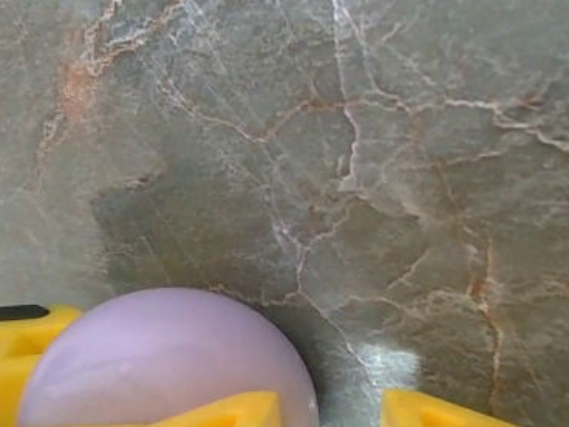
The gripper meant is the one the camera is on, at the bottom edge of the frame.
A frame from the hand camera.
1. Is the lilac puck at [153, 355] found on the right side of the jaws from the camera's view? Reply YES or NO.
NO
